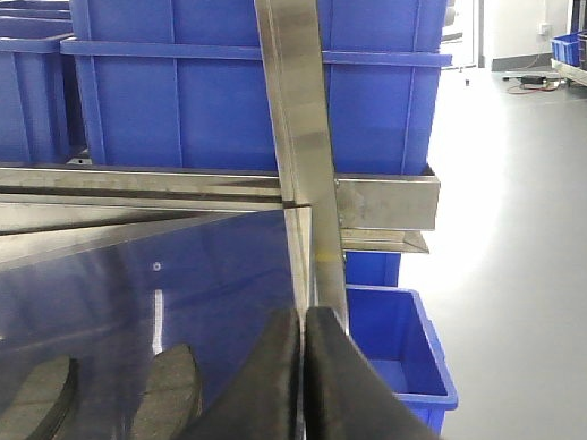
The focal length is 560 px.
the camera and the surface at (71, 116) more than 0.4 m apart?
yes
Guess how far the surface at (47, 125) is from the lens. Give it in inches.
~29.0 in
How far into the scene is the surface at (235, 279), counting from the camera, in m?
~0.517 m
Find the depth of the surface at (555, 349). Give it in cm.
~186.5 cm
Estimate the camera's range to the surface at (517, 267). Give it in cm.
~235.8 cm
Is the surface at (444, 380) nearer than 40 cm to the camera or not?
no
